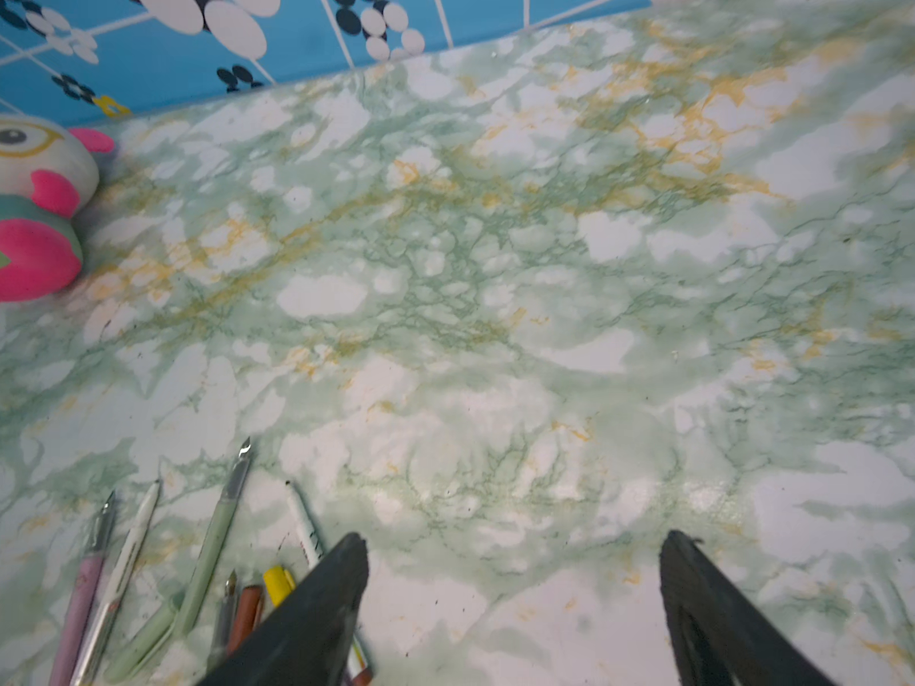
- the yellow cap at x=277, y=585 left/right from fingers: left: 5 cm
